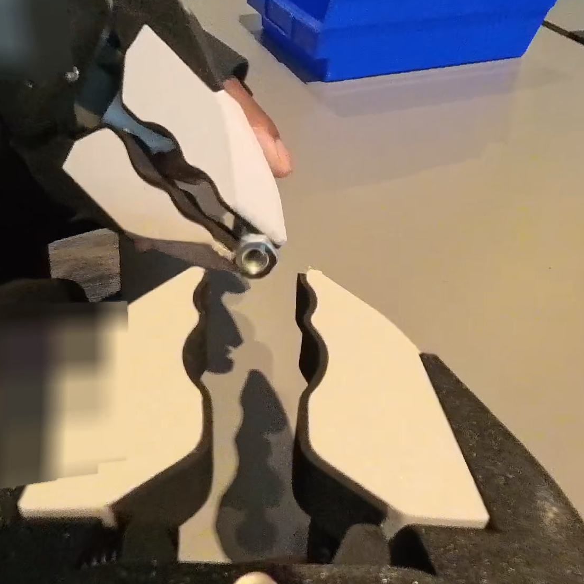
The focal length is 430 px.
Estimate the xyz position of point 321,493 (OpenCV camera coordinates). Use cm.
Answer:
(0.4, 3.4, 7.1)

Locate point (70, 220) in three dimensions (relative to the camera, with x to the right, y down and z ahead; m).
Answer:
(-0.151, -0.048, 0.277)

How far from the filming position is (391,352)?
0.09 meters

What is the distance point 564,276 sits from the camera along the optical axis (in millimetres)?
280

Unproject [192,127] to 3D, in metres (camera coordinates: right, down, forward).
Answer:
(-0.036, -0.059, 0.151)

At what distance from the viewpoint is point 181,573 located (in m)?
0.05

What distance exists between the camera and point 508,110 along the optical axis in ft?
1.44

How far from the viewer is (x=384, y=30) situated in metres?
0.43

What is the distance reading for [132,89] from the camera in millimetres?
157

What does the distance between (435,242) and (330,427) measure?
24.1cm

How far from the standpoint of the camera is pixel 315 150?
361 mm

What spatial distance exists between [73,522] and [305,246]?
0.23 metres

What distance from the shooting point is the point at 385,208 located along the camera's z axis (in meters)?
0.31

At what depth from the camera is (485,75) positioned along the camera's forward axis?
0.50m
